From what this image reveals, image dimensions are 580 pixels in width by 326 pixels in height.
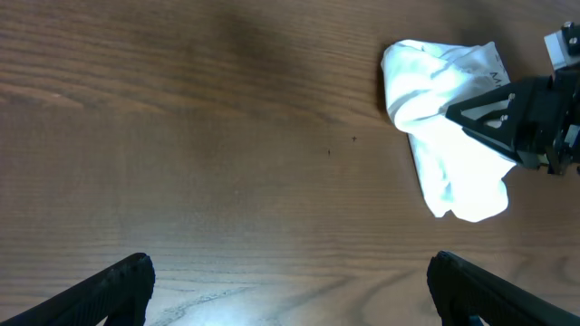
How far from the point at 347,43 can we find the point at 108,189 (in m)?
0.317

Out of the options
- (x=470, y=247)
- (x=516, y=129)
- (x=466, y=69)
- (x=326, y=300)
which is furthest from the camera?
(x=470, y=247)

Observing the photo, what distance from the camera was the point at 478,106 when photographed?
11.89 inches

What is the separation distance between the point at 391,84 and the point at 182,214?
273 millimetres

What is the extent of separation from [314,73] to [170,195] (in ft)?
0.696

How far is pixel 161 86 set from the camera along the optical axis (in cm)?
30.4

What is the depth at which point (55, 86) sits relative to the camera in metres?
0.278

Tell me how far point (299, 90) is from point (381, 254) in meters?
0.219

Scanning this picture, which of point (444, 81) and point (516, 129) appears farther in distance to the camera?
point (444, 81)

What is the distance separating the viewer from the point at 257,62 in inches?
13.25

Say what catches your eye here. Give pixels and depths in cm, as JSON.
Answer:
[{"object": "T-shirt", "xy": [444, 171], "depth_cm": 36.3}]

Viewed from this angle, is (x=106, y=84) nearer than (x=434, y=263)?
No

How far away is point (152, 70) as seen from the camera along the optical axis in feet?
0.996

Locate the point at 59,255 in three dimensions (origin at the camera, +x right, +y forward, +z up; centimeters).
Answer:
(-21.0, 26.3, -8.3)

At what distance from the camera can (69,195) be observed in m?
0.270

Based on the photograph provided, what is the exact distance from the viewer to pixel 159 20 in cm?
31.2

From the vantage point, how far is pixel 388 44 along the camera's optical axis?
389mm

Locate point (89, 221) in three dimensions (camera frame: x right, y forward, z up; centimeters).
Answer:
(-19.0, 27.3, -5.4)
